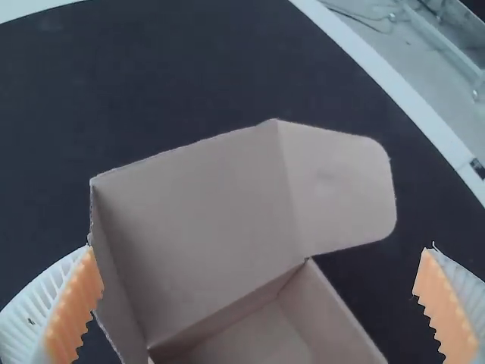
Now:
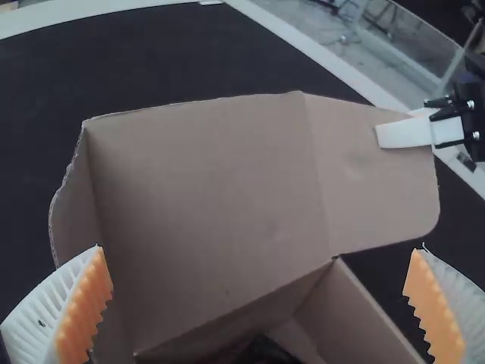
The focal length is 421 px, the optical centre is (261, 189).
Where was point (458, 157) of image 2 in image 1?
[471, 163]
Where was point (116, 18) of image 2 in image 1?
out of view
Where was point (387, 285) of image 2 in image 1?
[368, 280]
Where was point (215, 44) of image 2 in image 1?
[251, 29]
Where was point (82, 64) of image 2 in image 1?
[123, 43]
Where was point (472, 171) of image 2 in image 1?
[482, 177]
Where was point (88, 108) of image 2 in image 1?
[124, 89]
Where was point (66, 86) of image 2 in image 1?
[105, 64]
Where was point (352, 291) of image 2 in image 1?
[319, 287]
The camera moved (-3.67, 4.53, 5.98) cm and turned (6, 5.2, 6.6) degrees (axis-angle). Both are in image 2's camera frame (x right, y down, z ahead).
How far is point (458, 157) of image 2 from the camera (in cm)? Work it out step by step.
Match in image 1: (471, 163)
Lens distortion: too large to triangulate
Estimated depth ≈ 74.2 cm
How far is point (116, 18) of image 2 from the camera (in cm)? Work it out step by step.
Match in image 1: out of view, so can't triangulate
Estimated depth ≈ 72.2 cm
